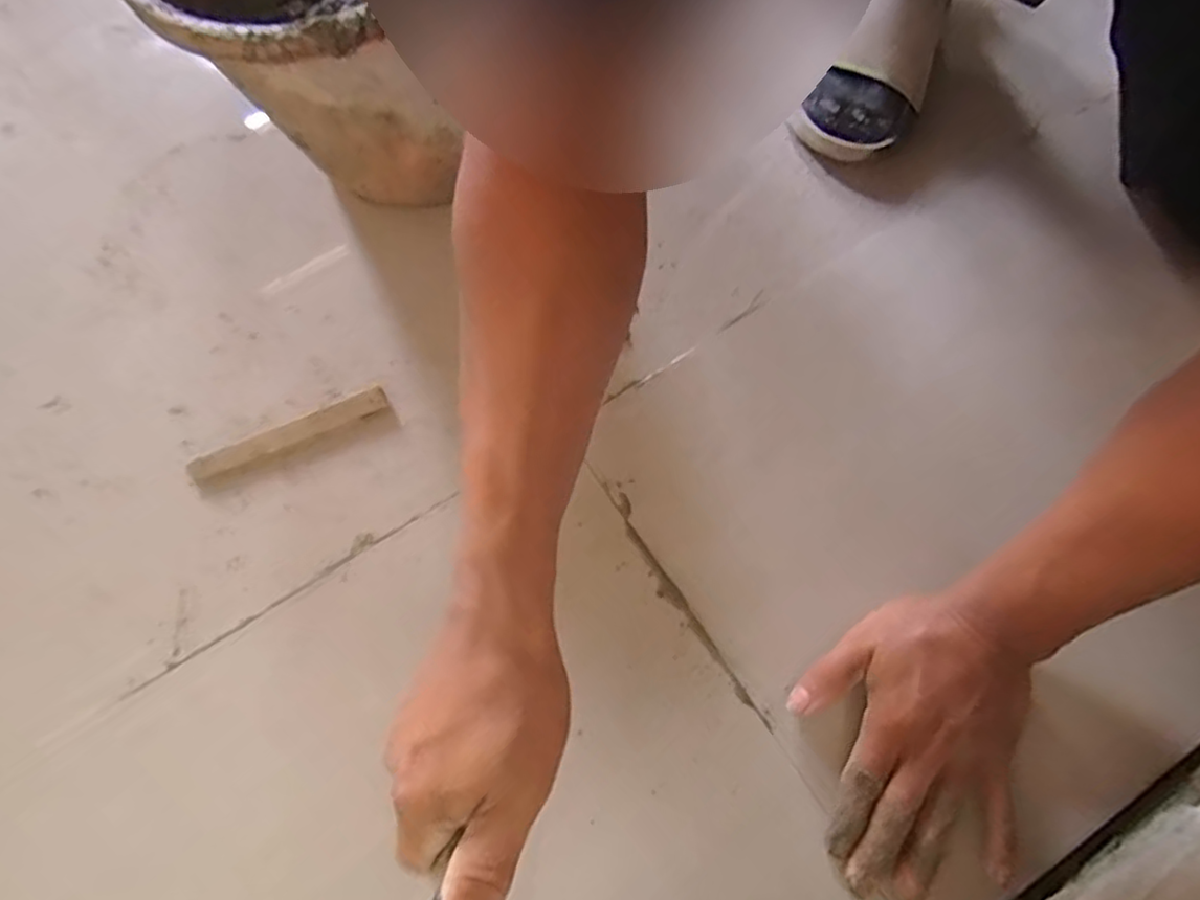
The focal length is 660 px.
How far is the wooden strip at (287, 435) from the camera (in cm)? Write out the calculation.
Endpoints: (189, 475), (386, 395)
Actual size ~ 14.8 cm
Apparent size = sqrt((386 - 189)**2 + (475 - 395)**2) = 213 px
Depth = focal length * actual size / apparent size = 660 * 14.8 / 213 = 45.9 cm
